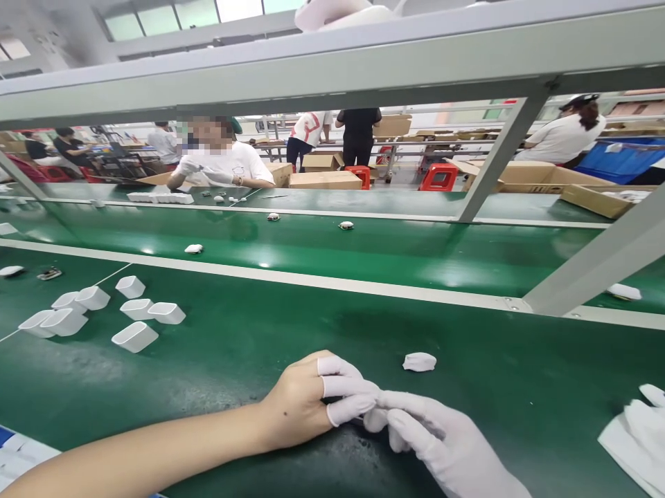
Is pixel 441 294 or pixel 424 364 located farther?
pixel 441 294

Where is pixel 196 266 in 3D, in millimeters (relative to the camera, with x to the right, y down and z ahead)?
(-340, 59, 509)

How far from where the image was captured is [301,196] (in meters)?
1.007

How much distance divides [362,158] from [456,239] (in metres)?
2.713

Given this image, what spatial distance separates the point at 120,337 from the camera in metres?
0.284

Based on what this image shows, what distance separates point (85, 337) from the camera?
319 millimetres

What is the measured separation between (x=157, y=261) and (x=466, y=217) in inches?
36.83

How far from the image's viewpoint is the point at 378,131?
2.791 meters

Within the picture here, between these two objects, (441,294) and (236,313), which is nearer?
(236,313)

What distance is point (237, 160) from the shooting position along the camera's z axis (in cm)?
110.4

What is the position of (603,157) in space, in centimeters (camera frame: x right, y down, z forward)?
(275.5, -125.5, 268.1)

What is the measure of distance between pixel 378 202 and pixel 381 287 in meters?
0.594

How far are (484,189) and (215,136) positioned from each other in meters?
1.068

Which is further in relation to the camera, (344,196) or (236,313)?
(344,196)

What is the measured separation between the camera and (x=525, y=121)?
56.2cm

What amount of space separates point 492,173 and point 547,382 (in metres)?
0.608

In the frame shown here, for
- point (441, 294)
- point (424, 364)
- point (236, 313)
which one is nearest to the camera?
point (424, 364)

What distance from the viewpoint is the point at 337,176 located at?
1578 mm

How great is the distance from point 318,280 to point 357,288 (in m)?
0.083

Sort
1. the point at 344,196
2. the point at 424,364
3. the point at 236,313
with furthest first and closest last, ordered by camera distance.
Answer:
1. the point at 344,196
2. the point at 236,313
3. the point at 424,364

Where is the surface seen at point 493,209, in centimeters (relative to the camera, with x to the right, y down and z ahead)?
(57.9, -18.9, 89.4)

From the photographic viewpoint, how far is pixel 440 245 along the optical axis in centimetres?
66.2

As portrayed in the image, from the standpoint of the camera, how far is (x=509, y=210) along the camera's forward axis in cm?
89.3
